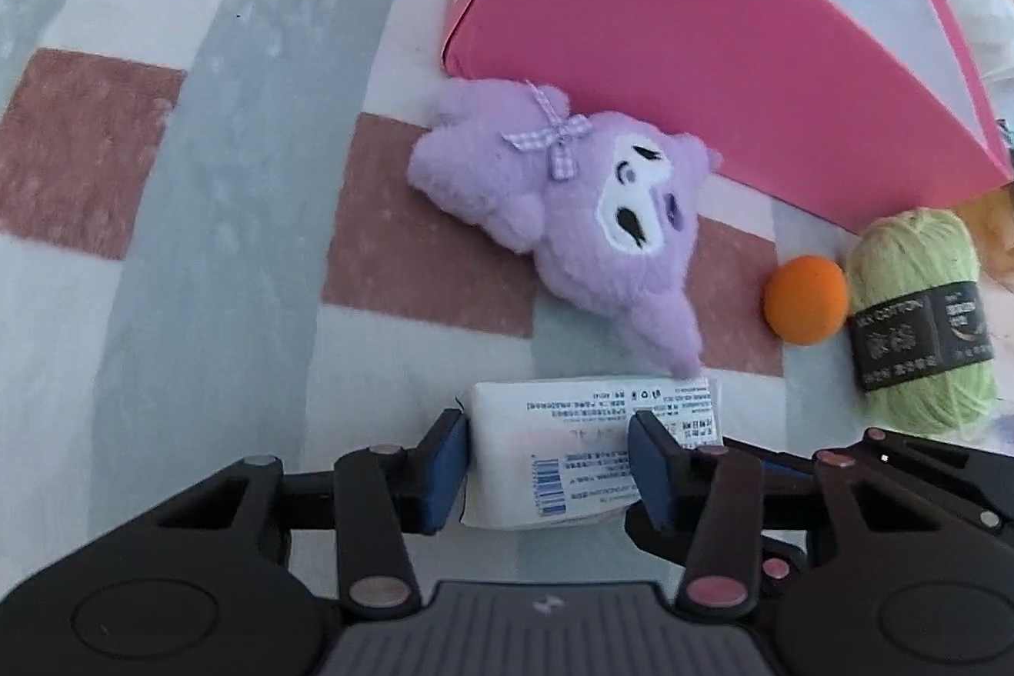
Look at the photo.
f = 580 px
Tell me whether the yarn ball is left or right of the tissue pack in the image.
right
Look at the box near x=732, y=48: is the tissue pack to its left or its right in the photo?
left
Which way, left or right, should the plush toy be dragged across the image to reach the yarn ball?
right
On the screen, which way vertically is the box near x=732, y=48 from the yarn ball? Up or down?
up
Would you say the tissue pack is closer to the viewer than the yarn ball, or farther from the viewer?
closer
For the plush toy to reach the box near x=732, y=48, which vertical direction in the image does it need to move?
up
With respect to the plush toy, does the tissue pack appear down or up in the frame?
down
